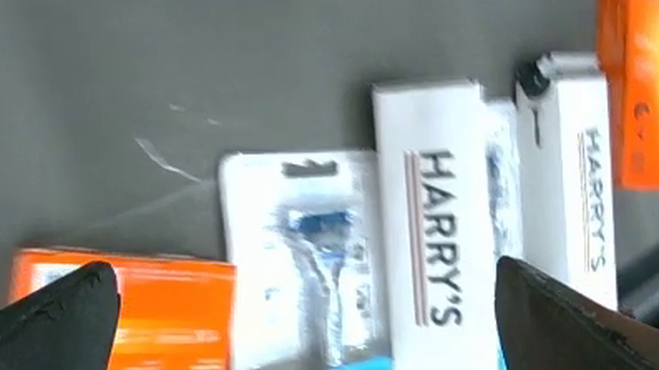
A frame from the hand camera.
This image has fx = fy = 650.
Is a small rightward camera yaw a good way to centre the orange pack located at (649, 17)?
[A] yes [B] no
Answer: [A]
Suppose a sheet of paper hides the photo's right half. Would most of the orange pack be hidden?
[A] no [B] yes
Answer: [B]
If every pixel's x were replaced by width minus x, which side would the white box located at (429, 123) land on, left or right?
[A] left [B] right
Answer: [A]
